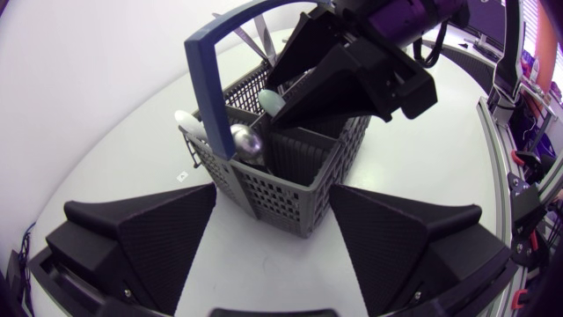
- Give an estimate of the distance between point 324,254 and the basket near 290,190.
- 11.6 centimeters.
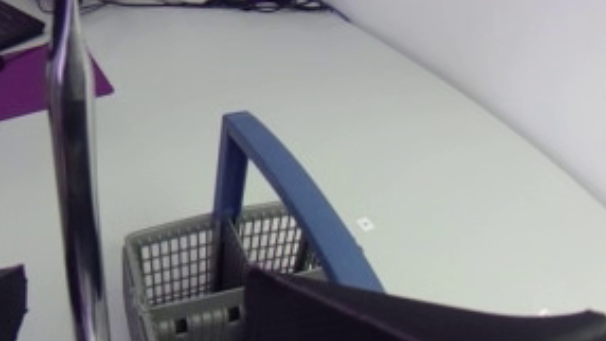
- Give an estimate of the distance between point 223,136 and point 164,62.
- 54.6 centimeters.
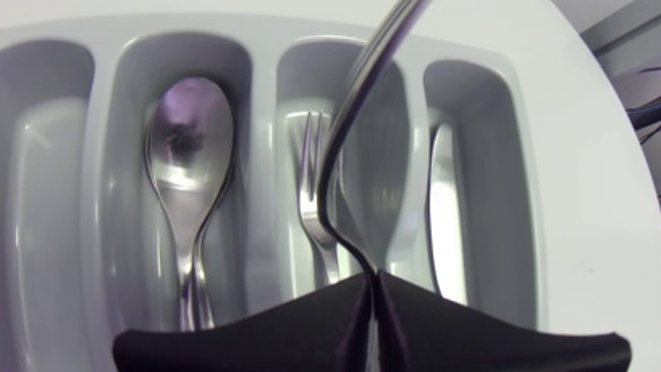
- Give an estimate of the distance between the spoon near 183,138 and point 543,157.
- 24.5 centimeters.
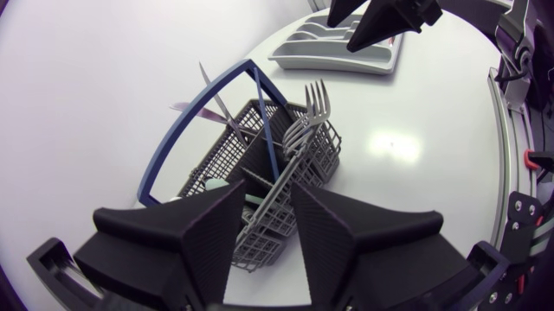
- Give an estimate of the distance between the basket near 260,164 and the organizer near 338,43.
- 38.5 centimeters.
